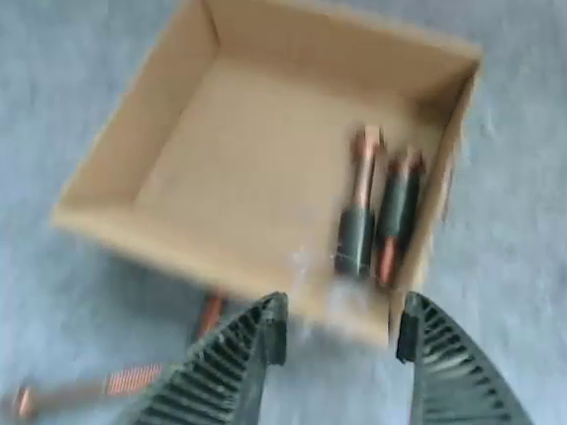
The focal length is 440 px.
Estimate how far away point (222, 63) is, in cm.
27.2
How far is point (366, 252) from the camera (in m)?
0.22
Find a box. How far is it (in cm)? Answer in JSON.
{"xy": [213, 180], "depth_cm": 24.8}
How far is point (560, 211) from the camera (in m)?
0.24
